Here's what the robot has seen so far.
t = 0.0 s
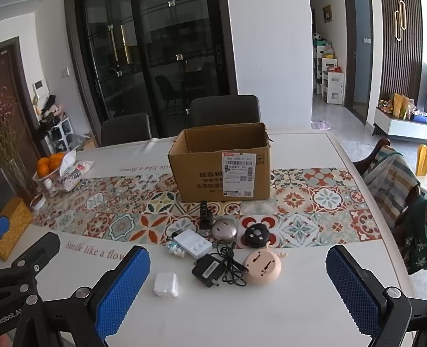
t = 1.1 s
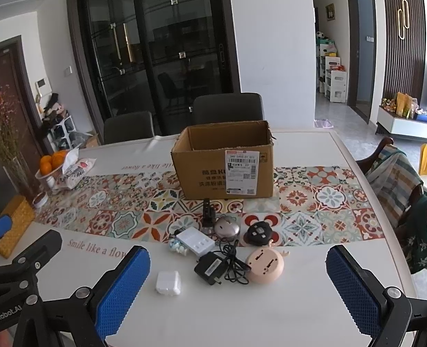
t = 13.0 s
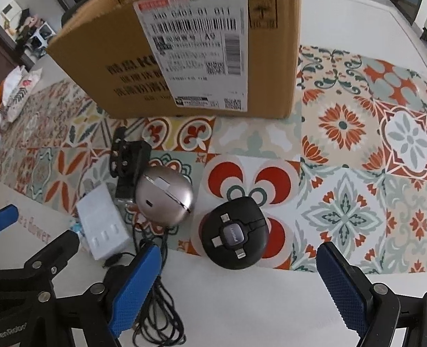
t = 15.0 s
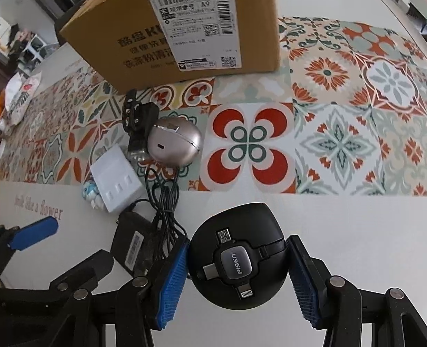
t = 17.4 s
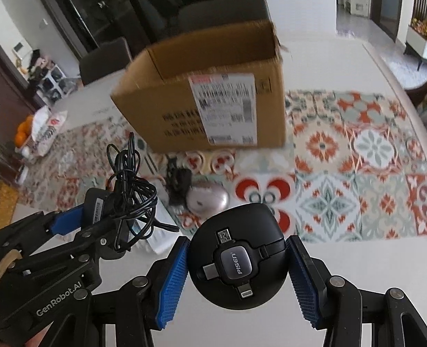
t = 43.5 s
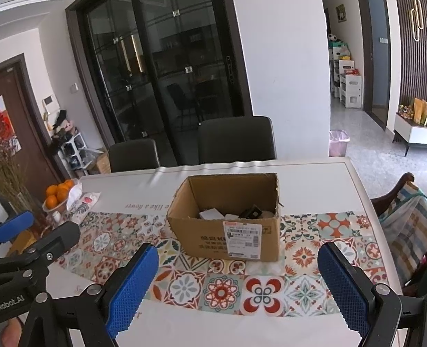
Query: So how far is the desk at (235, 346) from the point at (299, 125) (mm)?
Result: about 1517 millimeters
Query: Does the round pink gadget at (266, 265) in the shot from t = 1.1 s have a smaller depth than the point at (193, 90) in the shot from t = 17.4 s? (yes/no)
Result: no
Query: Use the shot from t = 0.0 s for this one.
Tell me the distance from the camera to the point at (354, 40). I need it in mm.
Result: about 2407 millimeters
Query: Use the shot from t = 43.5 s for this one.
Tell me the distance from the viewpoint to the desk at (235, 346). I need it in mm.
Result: about 304 millimeters
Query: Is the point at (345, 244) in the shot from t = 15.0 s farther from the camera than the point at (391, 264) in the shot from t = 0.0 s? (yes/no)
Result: no
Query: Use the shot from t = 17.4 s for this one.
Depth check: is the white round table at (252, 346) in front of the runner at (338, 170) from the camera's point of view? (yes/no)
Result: yes
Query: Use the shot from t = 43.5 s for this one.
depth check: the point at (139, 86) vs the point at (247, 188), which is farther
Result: the point at (139, 86)
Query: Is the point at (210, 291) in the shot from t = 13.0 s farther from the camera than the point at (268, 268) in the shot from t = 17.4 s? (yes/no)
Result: yes
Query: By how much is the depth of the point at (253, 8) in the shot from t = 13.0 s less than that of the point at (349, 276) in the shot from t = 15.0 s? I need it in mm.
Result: 46 millimeters
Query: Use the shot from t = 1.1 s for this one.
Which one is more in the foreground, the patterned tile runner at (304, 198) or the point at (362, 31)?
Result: the patterned tile runner at (304, 198)
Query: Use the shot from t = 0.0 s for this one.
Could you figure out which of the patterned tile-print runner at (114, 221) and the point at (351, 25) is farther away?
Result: the point at (351, 25)
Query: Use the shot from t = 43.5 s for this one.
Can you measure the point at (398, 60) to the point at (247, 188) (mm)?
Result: about 2524 millimeters
